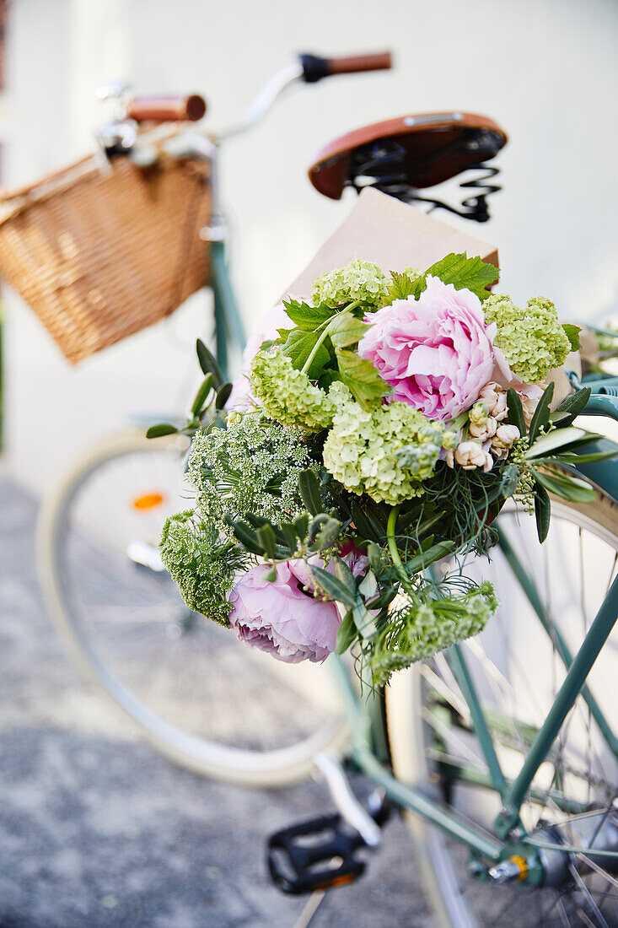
Find the depth of the bicycle tire at (118,690). Answer: Roughly 197 cm from the viewpoint.
Looking at the picture, what's the actual width of the brown leather handlebar grip at (167,109)? Answer: The brown leather handlebar grip at (167,109): about 4 cm.
How much is the distance from the bouquet of flowers at (372,462) to the brown leather handlebar grip at (167,109)? Answer: It's about 84 cm.
Not the length, the width: how wide is the bouquet of flowers at (372,462)? Answer: Close to 35 cm.
how long the bicycle front wheel at (162,633) is? Answer: It comes to about 77 cm.
What is the Euclidean distance between the handlebar at (260,102) and the bicycle tire at (118,690)? Answer: Just about 111 cm.
What's the camera's distance to the handlebar at (260,102)? Answer: Approximately 155 cm.
